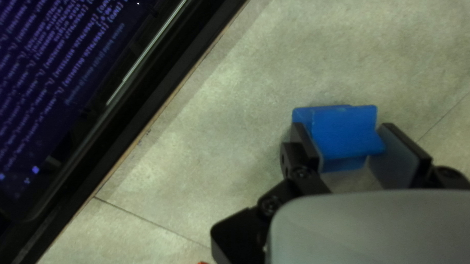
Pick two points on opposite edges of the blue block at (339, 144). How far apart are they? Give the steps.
True size ≈ 3.8 cm
Edge pixels: (335, 105), (342, 170)
Size in pixels = sqrt((342 - 335)^2 + (170 - 105)^2) = 65 px
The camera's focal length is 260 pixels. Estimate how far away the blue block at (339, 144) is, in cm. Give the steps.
Depth = focal length * true size / size in pixels = 260 * 3.8 / 65 = 15.2 cm
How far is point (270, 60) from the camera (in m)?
0.151
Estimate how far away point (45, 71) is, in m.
0.122
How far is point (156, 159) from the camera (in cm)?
15.9
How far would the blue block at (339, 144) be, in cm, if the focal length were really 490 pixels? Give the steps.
Depth = focal length * true size / size in pixels = 490 * 3.8 / 65 = 28.6 cm
